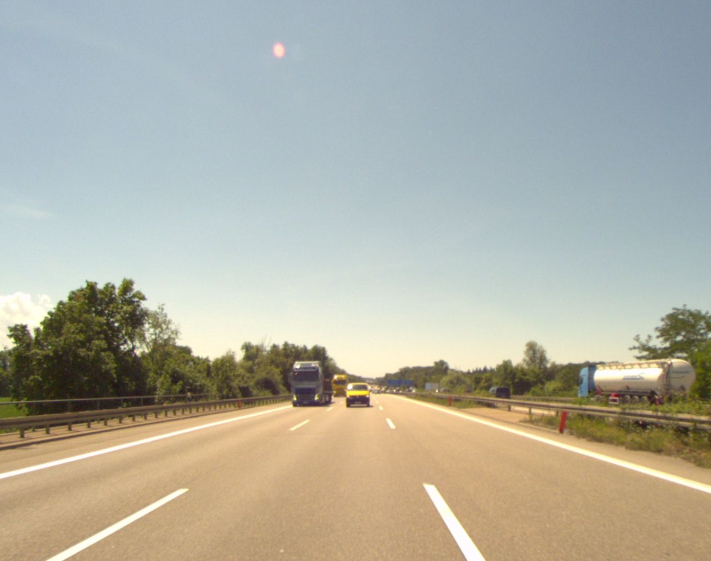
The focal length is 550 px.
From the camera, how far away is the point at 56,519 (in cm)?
690

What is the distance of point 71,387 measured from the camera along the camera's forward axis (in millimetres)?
38714

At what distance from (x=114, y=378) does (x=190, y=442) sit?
25326 mm

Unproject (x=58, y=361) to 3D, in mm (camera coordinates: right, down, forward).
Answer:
(-18972, 5317, 35539)

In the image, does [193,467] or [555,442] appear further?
[555,442]

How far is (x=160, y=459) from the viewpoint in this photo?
12.9 metres

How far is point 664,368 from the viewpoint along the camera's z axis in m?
35.4

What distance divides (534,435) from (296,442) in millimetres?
7274

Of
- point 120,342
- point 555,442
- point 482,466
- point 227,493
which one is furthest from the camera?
point 120,342

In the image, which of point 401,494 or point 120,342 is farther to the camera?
point 120,342

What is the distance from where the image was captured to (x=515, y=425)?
2007 centimetres

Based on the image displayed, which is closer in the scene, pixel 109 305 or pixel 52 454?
pixel 52 454

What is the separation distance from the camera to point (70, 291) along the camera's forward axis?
143 feet

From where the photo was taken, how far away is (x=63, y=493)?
8.68 meters

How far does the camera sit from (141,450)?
1466 cm

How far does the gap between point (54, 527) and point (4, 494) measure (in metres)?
3.15

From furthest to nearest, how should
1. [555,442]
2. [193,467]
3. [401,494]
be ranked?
[555,442] → [193,467] → [401,494]

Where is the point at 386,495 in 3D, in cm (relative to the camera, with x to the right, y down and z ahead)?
(46, 324, 786)

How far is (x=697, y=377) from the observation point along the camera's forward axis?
3290cm

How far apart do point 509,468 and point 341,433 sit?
9471 millimetres

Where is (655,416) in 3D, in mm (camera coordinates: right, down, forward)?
(7855, 3542, 13695)

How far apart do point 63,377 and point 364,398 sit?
20.8 meters

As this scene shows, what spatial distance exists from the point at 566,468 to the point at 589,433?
5595 mm
